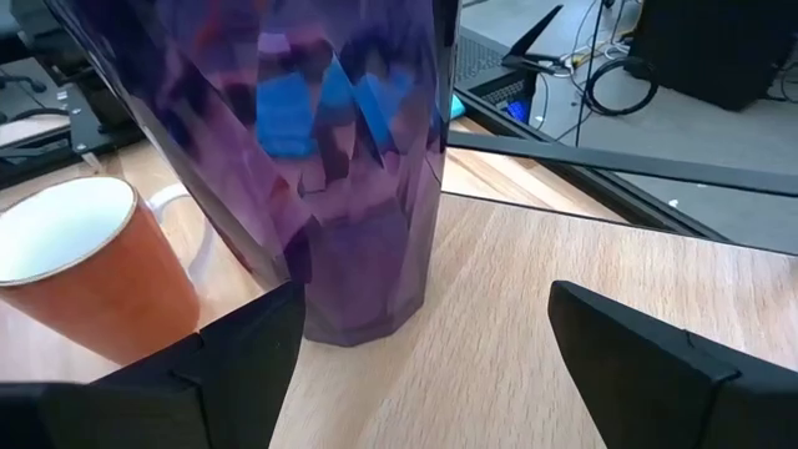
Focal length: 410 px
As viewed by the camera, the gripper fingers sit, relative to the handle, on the right.
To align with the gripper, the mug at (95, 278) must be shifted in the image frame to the right.
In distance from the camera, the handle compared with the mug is farther.
